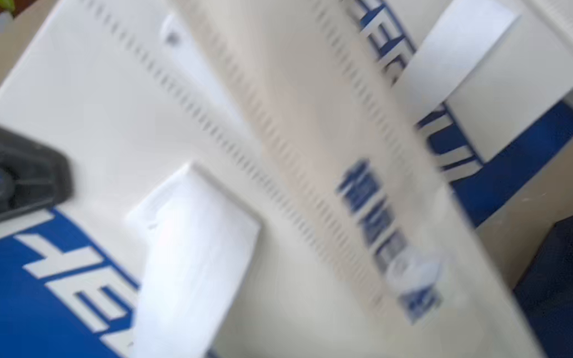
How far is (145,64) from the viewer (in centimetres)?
8.7

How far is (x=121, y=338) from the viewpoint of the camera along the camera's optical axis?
12.0 centimetres

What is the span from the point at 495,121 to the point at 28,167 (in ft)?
0.629

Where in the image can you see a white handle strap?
(190, 260)

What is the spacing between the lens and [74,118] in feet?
0.303

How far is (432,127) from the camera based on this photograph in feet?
0.729

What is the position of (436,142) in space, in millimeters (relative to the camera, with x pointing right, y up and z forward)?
(80, 17, 220)

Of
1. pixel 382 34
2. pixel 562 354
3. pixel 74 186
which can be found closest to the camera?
pixel 74 186

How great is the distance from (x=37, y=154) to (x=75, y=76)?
0.071 feet

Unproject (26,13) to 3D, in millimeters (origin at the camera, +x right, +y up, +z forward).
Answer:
(-370, 218, 515)

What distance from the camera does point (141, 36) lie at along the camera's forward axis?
0.277ft

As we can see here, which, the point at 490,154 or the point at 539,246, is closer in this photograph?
the point at 490,154

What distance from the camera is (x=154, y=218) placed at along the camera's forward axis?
103 millimetres

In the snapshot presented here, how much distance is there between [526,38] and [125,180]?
169mm

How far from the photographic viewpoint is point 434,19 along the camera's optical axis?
0.217 m

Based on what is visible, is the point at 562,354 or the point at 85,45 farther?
the point at 562,354

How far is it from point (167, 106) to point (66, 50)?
26mm

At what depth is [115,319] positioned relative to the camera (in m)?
0.118
